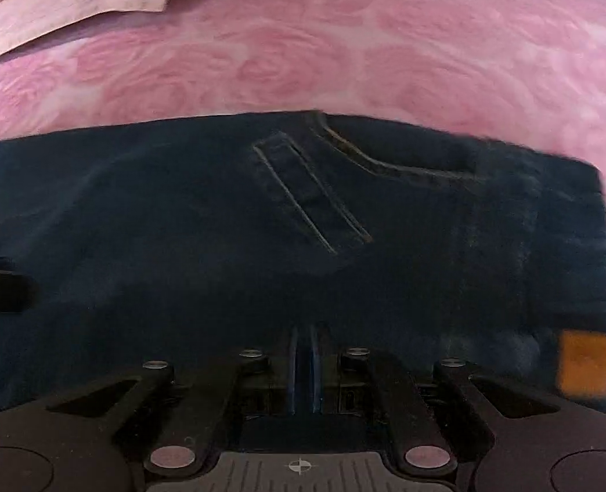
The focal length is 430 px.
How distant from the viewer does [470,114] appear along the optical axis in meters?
0.28

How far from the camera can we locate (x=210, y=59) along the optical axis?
35.5 centimetres

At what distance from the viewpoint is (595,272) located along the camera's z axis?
0.587 ft

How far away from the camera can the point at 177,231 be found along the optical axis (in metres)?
0.22

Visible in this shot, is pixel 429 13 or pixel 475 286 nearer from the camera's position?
pixel 475 286

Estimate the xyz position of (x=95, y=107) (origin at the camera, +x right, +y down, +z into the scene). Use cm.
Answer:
(-18.5, -12.3, 34.1)

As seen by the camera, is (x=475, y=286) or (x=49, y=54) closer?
(x=475, y=286)

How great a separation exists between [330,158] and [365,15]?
0.22m

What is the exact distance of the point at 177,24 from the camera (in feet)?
1.34

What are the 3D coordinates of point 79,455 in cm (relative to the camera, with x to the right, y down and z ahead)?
(-3.3, 3.2, 5.4)

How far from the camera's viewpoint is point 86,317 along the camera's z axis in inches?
7.42

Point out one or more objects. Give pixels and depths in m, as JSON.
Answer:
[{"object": "orange leather label", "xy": [585, 361], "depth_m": 0.156}]

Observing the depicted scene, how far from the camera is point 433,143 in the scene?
235 millimetres

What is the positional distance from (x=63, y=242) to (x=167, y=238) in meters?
0.07

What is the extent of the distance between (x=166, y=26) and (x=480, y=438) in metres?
0.47

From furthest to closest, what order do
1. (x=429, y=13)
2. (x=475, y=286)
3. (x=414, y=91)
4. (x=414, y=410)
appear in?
1. (x=429, y=13)
2. (x=414, y=91)
3. (x=475, y=286)
4. (x=414, y=410)

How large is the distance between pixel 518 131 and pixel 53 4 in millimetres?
534

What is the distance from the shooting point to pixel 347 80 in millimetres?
309
